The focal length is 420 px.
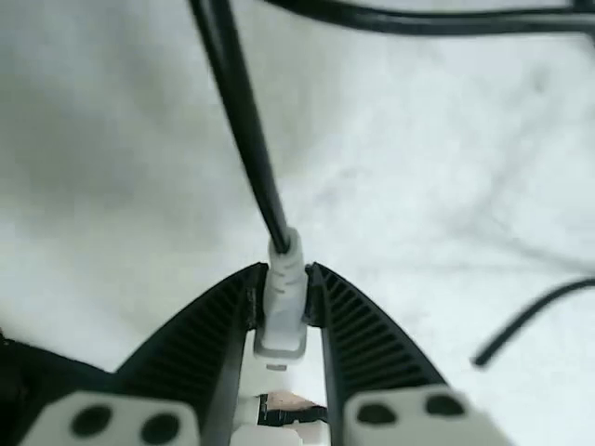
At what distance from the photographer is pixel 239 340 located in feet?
0.349

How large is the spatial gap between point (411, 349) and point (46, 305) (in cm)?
17.5

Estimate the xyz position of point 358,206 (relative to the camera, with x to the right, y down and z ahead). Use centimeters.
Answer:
(2.2, -0.3, 14.2)

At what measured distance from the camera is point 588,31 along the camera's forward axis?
9.7cm

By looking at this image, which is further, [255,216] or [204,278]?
[204,278]

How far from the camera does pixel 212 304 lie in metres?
0.109

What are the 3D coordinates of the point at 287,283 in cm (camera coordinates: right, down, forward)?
(-0.1, 1.8, 11.6)

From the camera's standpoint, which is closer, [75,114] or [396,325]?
[396,325]

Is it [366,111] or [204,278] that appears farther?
[204,278]

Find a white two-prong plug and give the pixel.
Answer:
(283, 311)

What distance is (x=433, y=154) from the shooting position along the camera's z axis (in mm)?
125

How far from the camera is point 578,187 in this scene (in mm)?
130

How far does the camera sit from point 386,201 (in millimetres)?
140

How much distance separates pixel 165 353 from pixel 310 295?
0.148ft

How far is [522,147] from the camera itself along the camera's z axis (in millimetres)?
121

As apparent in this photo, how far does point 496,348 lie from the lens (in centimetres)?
19.6

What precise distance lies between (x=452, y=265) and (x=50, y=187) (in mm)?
146

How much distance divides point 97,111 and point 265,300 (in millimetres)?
73
